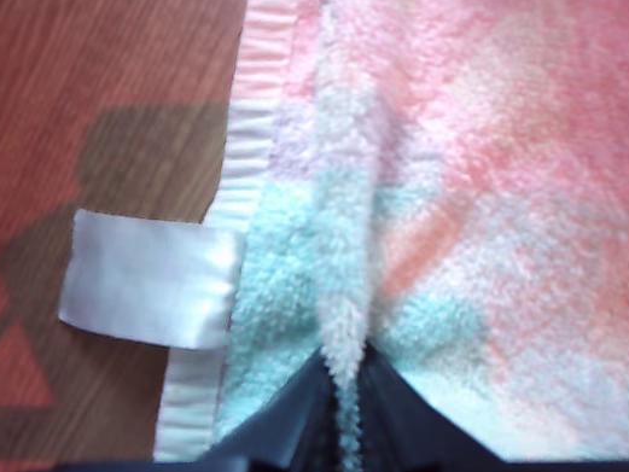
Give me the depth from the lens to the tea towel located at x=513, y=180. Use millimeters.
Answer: ~132mm.
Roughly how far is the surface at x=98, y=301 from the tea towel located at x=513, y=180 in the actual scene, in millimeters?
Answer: ~104mm.
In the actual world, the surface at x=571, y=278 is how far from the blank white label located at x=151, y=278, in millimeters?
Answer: ~99mm.
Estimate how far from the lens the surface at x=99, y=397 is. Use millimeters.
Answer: ~139mm.
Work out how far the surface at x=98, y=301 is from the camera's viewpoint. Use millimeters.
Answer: ~132mm.
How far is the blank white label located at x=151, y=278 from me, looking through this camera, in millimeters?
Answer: ~130mm.
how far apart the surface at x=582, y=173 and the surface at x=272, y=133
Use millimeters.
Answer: ~77mm.
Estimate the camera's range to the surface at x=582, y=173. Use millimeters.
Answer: ~131mm.
